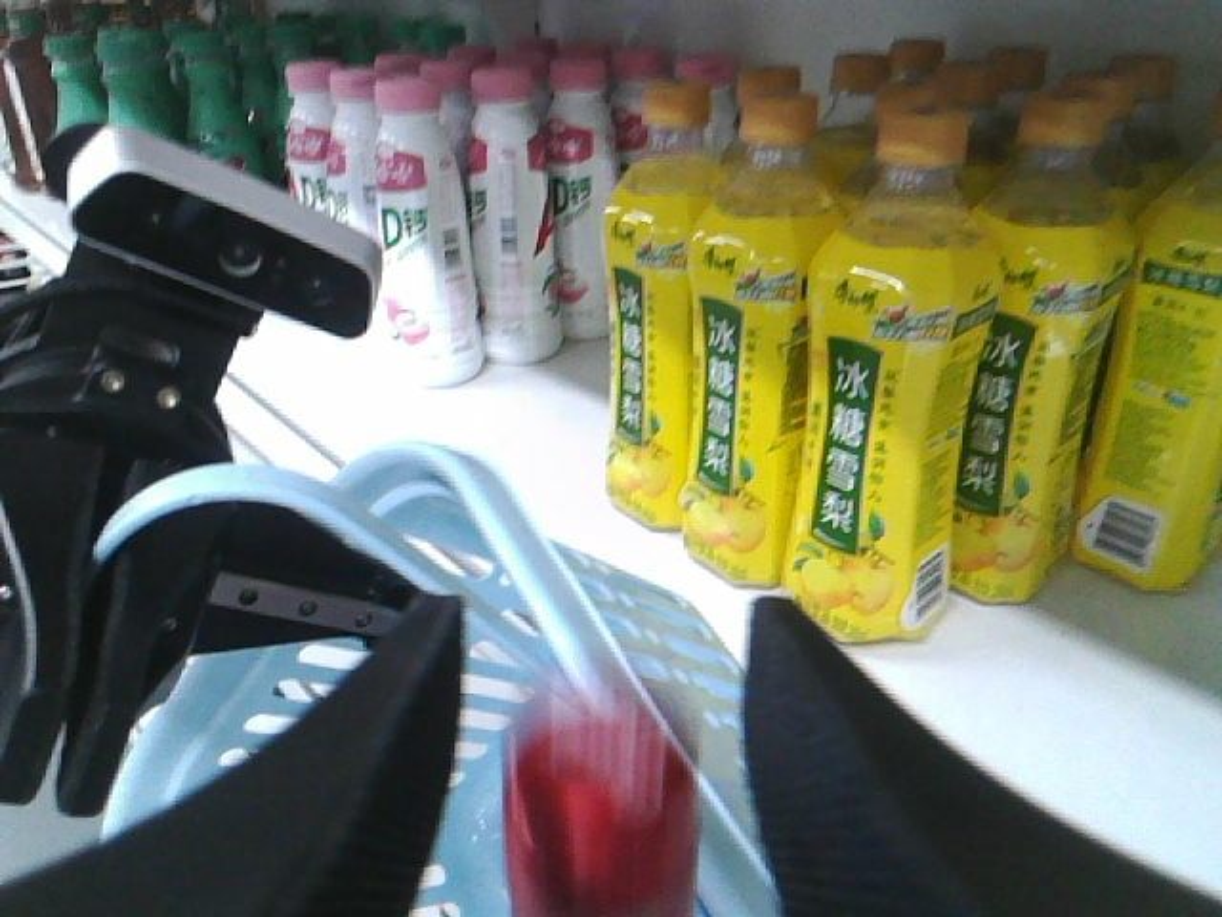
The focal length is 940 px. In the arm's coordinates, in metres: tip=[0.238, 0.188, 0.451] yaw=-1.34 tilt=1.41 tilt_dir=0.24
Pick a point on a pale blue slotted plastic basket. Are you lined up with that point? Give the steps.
Pale blue slotted plastic basket: at (422, 507)
Spot straight below the gripper: (622, 743)
Gap right in the image ≈ -0.050 m
Gap up in the image ≈ 0.105 m
Image right, in the arm's axes = (cos(yaw), sin(yaw)) = (cos(-1.34), sin(-1.34)) = (0.229, -0.973)
Image up, in the arm's axes = (-sin(yaw), cos(yaw)) = (0.973, 0.229)
Move = gap right × image right + gap up × image up = -0.050 × (0.229, -0.973) + 0.105 × (0.973, 0.229) = (0.091, 0.073) m
Goal = tip + move = (0.238, 0.188) + (0.091, 0.073) = (0.329, 0.261) m
Distance to move = √(0.091² + 0.073²) = 0.117 m
Lined up (within 0.02 m)? 0.117 ≥ 0.02, so no
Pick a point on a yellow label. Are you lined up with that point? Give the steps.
Yellow label: at (749, 258)
Spot straight below the gripper: (622, 743)
Gap right in the image ≈ 0.051 m
Gap up in the image ≈ 0.257 m
Image right, in the arm's axes = (cos(yaw), sin(yaw)) = (cos(-1.34), sin(-1.34)) = (0.229, -0.973)
Image up, in the arm's axes = (-sin(yaw), cos(yaw)) = (0.973, 0.229)
Move = gap right × image right + gap up × image up = 0.051 × (0.229, -0.973) + 0.257 × (0.973, 0.229) = (0.262, 0.009) m
Goal = tip + move = (0.238, 0.188) + (0.262, 0.009) = (0.500, 0.197) m
Distance to move = √(0.262² + 0.009²) = 0.262 m
Lined up (within 0.02 m)? 0.262 ≥ 0.02, so no
